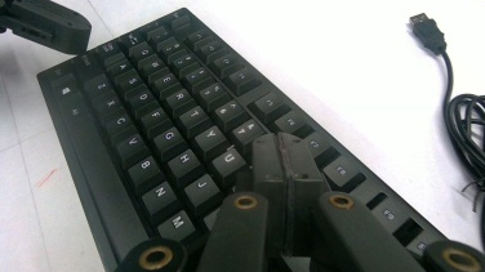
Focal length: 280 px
How far should the jaws open to grab the black USB plug? -> Approximately 16 mm.
the black USB plug vs the keyboard, which is further away -> The black USB plug.
How far apart are the keyboard @ (163, 105) and the black USB plug @ (427, 32) in real space, point to point? -> Approximately 210 mm.
